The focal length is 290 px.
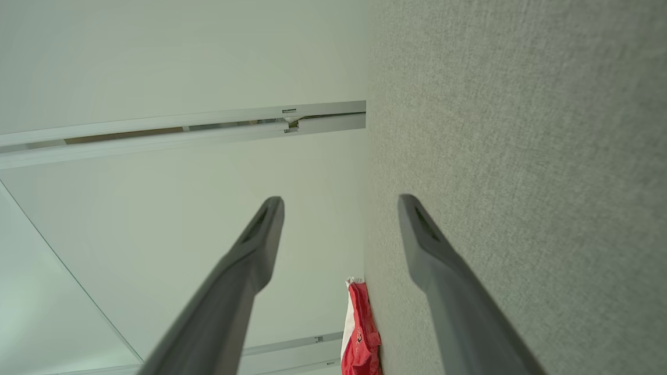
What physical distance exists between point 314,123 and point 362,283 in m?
0.418

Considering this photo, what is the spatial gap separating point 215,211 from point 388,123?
2.242 ft

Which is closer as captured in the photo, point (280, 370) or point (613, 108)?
point (613, 108)

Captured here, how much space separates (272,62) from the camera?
655 mm

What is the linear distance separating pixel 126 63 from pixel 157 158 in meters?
0.227

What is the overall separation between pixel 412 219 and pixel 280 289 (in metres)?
1.064

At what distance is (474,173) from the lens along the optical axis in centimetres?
17.1

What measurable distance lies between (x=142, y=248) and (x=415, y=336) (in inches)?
33.94

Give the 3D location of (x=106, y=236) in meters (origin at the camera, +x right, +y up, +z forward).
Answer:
(-0.651, -0.141, 0.806)

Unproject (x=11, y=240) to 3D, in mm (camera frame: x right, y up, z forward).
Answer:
(-904, -150, 759)

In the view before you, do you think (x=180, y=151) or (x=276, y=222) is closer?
(x=276, y=222)

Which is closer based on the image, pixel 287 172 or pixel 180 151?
pixel 180 151

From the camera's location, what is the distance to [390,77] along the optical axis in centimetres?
28.3

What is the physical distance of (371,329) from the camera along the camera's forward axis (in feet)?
1.623

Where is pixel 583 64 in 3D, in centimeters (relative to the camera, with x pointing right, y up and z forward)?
(9.1, 4.5, 10.2)

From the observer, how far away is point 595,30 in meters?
0.095

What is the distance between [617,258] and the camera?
10.2 centimetres

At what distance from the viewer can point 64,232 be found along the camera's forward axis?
774 millimetres

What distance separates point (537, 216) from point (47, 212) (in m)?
1.046

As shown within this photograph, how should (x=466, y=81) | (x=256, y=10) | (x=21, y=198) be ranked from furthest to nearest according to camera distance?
(x=21, y=198)
(x=256, y=10)
(x=466, y=81)

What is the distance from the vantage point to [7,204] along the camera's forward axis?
0.703m

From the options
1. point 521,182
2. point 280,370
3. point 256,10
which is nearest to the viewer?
point 521,182

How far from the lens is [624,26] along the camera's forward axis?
86mm
